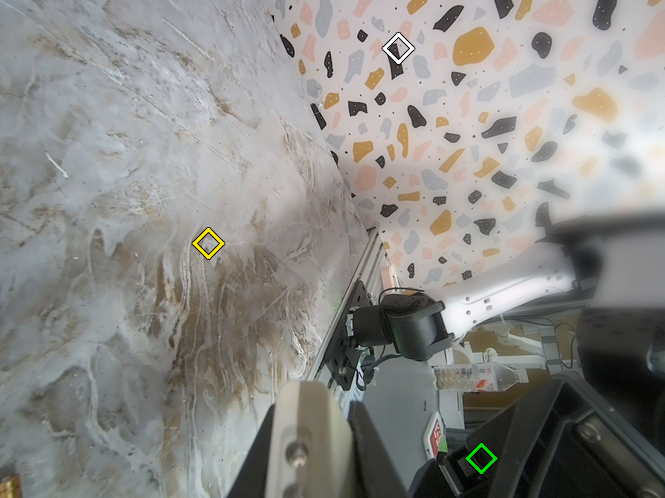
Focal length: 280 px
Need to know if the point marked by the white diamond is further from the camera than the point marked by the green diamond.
yes
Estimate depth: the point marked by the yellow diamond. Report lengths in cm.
28.5 cm
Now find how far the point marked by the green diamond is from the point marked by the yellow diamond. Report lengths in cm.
27.4 cm
